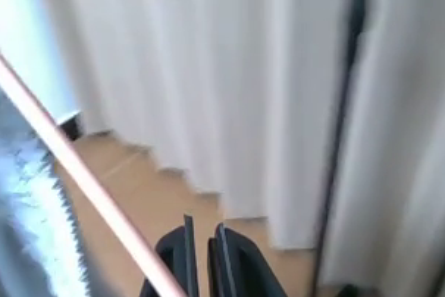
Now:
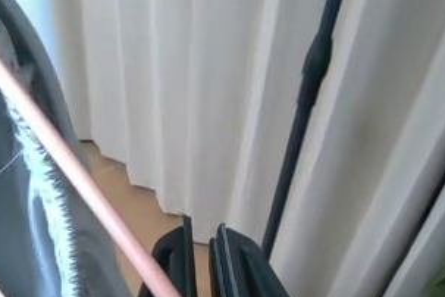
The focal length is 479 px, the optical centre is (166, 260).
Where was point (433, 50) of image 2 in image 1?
out of view
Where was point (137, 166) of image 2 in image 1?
[164, 148]
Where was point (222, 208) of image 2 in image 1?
[259, 178]
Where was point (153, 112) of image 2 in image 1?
[168, 93]
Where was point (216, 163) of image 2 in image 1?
[246, 134]
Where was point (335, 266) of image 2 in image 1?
[398, 220]
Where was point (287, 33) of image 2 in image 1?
out of view
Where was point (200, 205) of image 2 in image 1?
[234, 179]
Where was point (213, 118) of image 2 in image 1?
[235, 87]
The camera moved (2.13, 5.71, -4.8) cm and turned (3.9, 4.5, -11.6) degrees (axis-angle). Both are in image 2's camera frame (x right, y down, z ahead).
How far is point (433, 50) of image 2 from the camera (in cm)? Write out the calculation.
Same point in image 1: out of view, so can't triangulate
Estimated depth ≈ 62.6 cm
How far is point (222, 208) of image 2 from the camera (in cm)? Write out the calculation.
Same point in image 1: (259, 178)
Lens distortion: small
With the camera's turn undone = (259, 178) rotated by (-3.9, -4.5, 11.6) degrees = (231, 228)
Shift in y = 228 - 208 = 20 px
Pixels from centre = 228 - 260 = -32 px
Depth = (focal length · move down - pixels from centre · move ahead) / shift = (479 · 5.71 - (-32) · (-4.8)) / 20 = (2735.09 - 153.6) / 20 = 2581.49 / 20 = 129.1 cm
